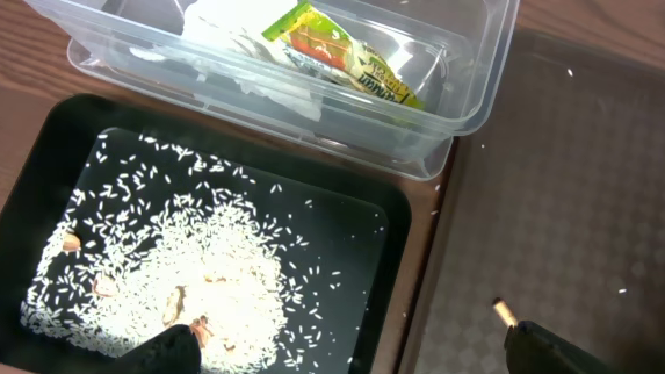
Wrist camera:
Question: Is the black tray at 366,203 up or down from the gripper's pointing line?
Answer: down

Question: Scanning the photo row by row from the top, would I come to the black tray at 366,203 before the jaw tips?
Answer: yes

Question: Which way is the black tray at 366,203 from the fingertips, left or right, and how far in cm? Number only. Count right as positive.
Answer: +1.3

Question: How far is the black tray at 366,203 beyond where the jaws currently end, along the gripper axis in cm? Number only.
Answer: 20.9

